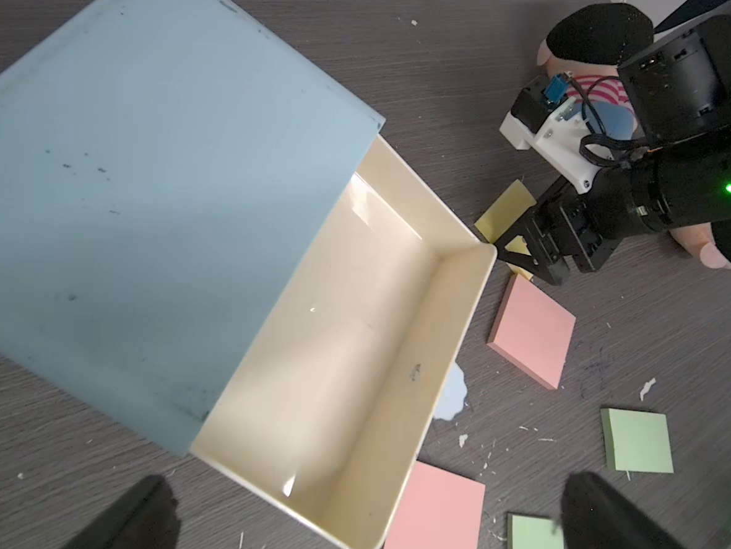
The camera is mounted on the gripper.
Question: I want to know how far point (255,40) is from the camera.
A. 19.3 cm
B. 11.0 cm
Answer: A. 19.3 cm

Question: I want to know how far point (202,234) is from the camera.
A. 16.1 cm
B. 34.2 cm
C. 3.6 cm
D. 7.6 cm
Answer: A. 16.1 cm

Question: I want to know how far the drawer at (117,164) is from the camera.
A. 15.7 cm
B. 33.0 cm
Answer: A. 15.7 cm

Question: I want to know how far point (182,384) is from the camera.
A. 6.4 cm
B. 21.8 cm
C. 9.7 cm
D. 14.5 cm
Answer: D. 14.5 cm

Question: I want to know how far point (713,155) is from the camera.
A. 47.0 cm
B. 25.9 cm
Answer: B. 25.9 cm

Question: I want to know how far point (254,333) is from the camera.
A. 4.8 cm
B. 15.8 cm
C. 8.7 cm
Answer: B. 15.8 cm

